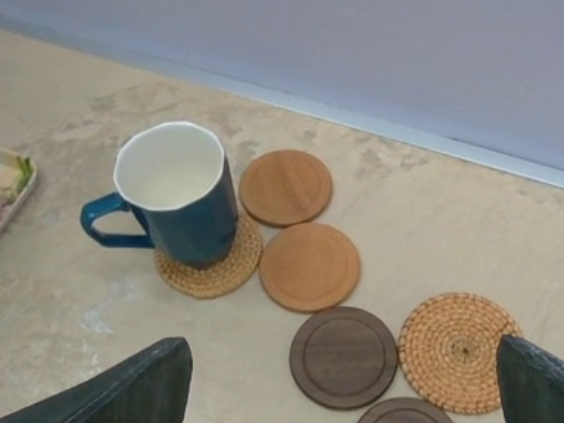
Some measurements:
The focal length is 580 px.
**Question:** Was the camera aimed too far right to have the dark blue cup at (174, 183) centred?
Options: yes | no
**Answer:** yes

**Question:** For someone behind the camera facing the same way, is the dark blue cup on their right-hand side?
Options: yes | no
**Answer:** no

